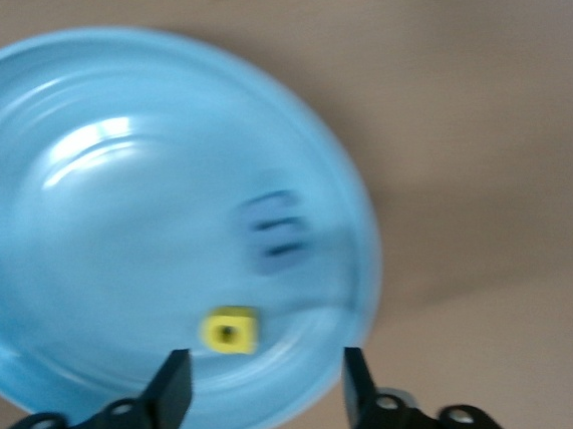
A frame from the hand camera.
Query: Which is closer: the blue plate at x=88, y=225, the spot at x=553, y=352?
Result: the blue plate at x=88, y=225
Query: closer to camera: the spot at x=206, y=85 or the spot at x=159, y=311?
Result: the spot at x=206, y=85
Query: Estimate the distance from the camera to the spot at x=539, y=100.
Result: around 16.3 centimeters
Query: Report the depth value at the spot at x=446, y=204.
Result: around 17.9 centimeters
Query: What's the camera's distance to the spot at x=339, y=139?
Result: around 17.0 centimeters
